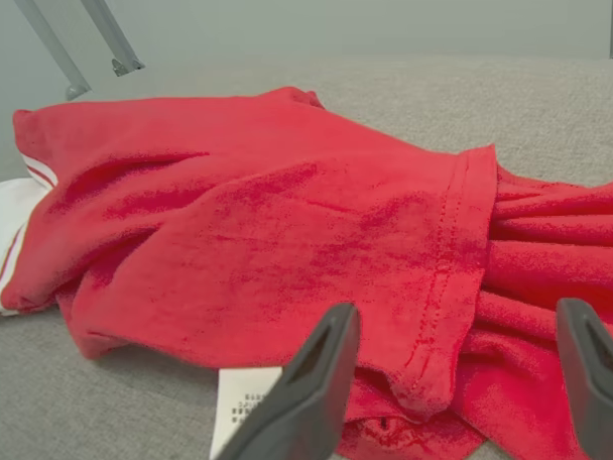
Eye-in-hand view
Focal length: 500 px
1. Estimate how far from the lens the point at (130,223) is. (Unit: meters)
It's roughly 0.218 meters from the lens.
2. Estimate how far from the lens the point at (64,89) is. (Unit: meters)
It's roughly 1.148 meters from the lens.
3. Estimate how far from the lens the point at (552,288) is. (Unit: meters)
It's roughly 0.152 meters from the lens.
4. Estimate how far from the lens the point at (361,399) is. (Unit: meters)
It's roughly 0.153 meters from the lens.
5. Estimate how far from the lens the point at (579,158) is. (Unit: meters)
It's roughly 0.228 meters from the lens.
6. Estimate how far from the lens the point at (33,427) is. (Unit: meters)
It's roughly 0.236 meters from the lens.
